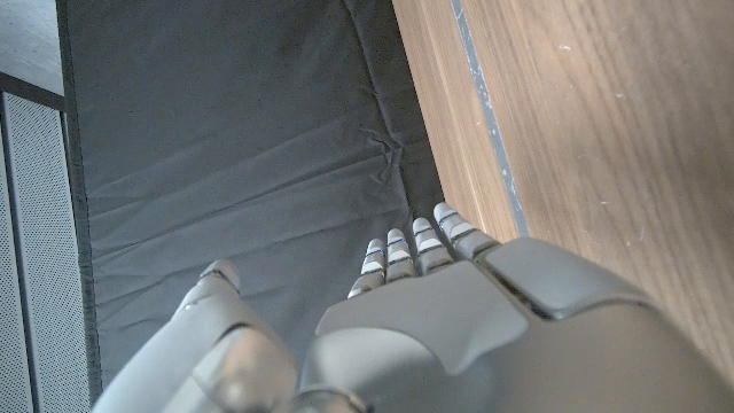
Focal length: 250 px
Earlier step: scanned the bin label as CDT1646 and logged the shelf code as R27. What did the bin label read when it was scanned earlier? CDT1646
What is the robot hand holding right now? Nothing, it's empty
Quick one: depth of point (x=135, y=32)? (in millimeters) around 680 millimetres
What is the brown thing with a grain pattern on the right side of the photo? It is a wood-grain surface with a thin grey strip running along it.
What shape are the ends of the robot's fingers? Rounded
